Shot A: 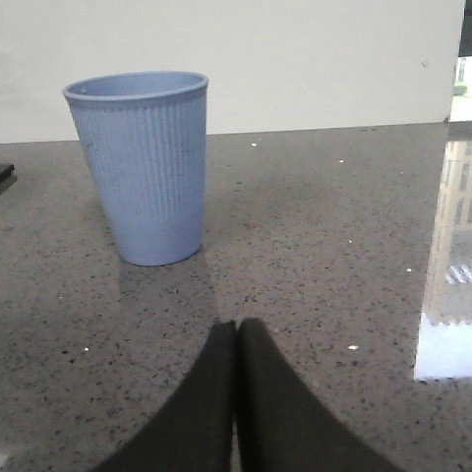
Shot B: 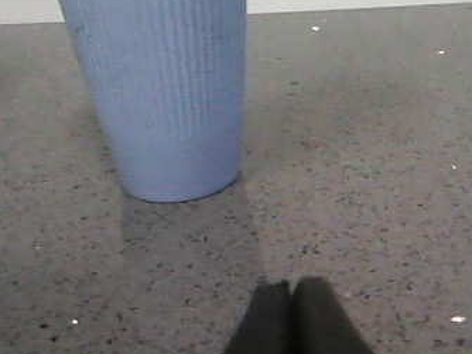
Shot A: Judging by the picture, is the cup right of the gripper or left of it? Left
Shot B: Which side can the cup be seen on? Left
